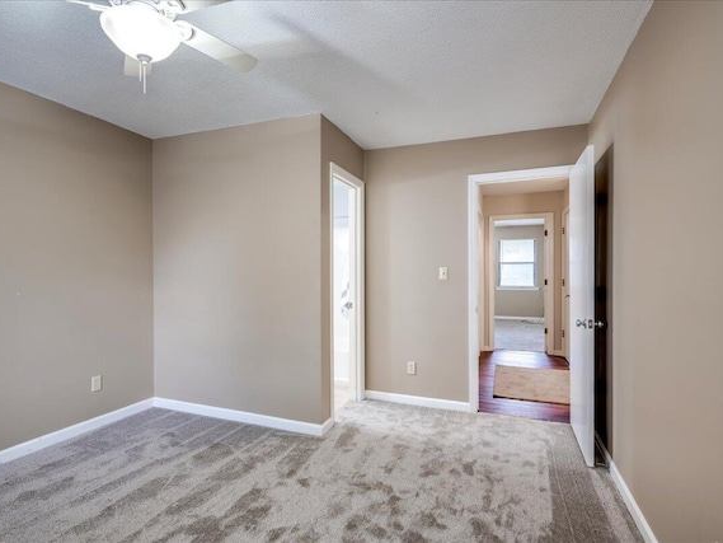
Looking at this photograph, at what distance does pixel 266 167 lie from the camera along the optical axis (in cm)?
303

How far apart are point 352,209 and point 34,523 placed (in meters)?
3.00

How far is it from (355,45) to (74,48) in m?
1.52

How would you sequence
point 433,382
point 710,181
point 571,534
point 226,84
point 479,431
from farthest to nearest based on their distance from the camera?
1. point 433,382
2. point 479,431
3. point 226,84
4. point 571,534
5. point 710,181

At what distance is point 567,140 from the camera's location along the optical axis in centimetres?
315

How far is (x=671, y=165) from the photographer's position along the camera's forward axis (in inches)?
60.3

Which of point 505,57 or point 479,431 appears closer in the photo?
point 505,57

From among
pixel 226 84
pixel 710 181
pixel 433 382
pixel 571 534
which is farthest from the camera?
pixel 433 382

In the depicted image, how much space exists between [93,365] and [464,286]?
10.3 feet

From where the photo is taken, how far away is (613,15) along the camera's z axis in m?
1.77

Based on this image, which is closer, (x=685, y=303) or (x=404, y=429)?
(x=685, y=303)

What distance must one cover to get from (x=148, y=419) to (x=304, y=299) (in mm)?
1724

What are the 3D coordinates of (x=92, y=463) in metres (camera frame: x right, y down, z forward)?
(-1.75, 1.24, 2.39)

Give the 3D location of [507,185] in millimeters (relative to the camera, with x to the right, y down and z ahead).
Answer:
(1904, -1130, 4985)

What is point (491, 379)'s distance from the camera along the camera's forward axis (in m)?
4.37

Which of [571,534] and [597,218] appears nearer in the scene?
[571,534]

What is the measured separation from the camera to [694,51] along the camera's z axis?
1.35m

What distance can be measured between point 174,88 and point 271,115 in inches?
27.7

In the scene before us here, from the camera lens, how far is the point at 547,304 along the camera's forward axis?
590 centimetres

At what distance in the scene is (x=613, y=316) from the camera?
229 cm

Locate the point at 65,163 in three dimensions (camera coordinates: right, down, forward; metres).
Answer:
(-2.20, -0.80, 2.73)

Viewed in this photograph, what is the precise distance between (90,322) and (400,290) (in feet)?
8.57

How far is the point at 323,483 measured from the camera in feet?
7.20
